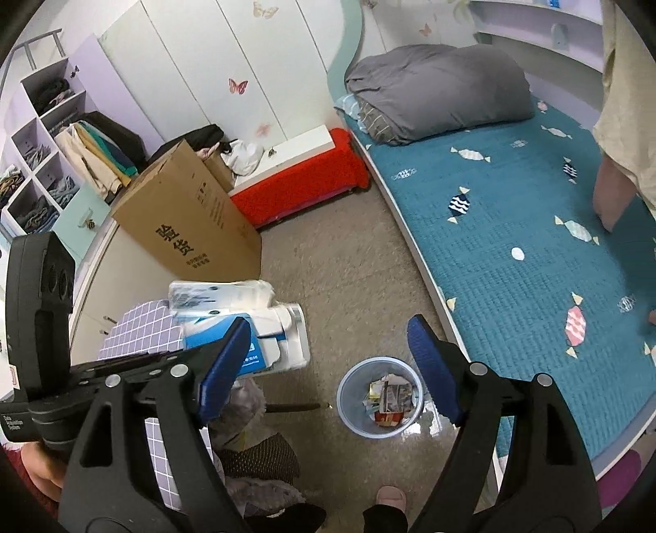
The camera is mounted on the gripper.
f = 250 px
Need depth of the spot at pixel [123, 181] from the camera. Use cm. -> 99.8
What distance is the spot at pixel [246, 186] from the camera at? Use cm. -> 138.4
How long would a straight line from the spot at pixel [496, 239] to the spot at pixel [246, 186] be? Use cm. -> 128.4
Depth of the spot at pixel [205, 152] from the viewer? Use cm. -> 120.9
How far away from the viewer does the spot at pixel [217, 242] sit? Use cm. -> 118.6
Camera distance of the spot at pixel [226, 132]? Use cm. -> 141.7
The spot at pixel [414, 458]: less than 50cm from camera? -> no
So how far is the spot at pixel [217, 242] from the spot at pixel [123, 181]? Use cm. -> 68.5
